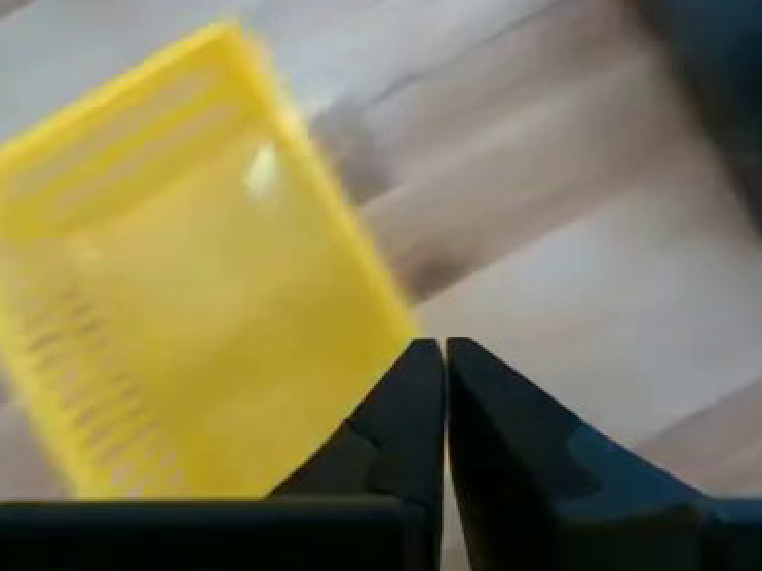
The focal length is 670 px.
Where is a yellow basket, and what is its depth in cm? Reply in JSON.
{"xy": [171, 276], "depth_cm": 25.8}
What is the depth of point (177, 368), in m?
0.257
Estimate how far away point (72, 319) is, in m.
0.242
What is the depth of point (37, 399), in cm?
20.1
